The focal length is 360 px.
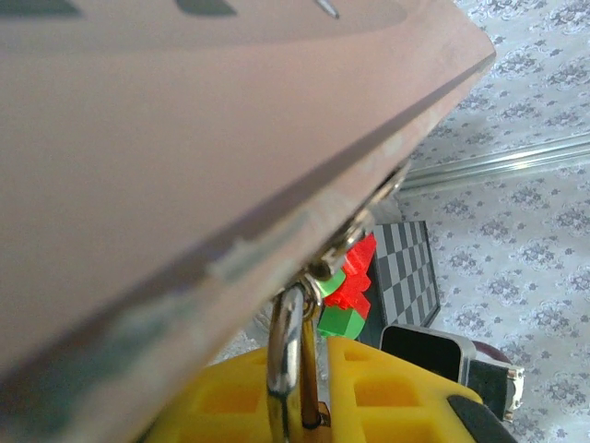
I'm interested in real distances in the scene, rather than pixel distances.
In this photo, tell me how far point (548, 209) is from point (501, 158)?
130 mm

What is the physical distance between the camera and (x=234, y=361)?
0.076m

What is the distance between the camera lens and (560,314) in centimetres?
61.6

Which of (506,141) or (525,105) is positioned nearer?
(525,105)

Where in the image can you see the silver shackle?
(288, 351)

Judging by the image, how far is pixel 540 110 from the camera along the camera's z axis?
600mm

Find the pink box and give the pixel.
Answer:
[184, 138]

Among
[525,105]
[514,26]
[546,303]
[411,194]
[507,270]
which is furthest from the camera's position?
[411,194]

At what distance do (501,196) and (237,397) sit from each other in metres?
0.787

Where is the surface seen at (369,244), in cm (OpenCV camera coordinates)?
(7.1, 2.2, 36.7)

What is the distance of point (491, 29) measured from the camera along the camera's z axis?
1.512 ft

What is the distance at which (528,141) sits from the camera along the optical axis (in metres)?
0.682

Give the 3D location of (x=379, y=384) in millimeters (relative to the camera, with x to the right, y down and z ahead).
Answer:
(16, 32, 70)

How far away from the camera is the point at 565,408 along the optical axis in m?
0.574

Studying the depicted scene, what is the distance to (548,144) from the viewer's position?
0.678 m

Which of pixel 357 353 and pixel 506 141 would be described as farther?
pixel 506 141

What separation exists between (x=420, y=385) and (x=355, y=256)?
265 mm

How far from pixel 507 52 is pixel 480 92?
8.0 centimetres

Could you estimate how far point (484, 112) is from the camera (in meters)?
0.611
